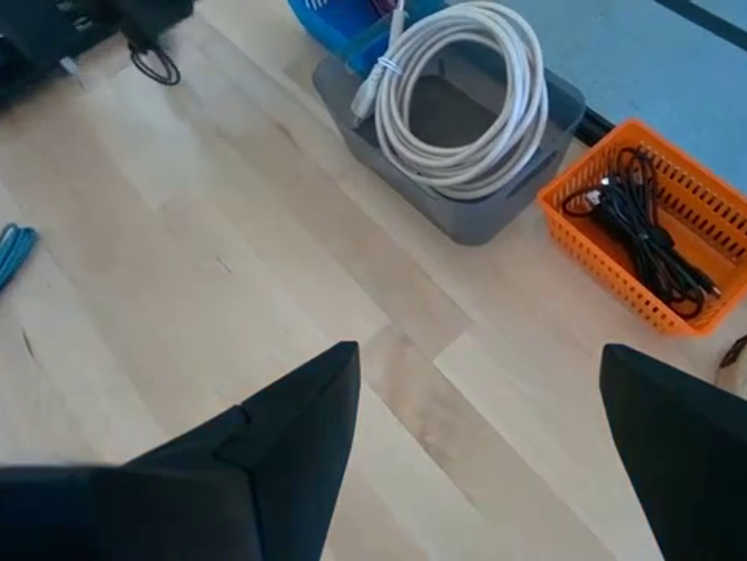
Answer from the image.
How far are the tips of the gripper jaws from the orange basket at (669, 226)? Reply in plain English.
The separation between the fingertips and the orange basket at (669, 226) measures 37.0 cm.

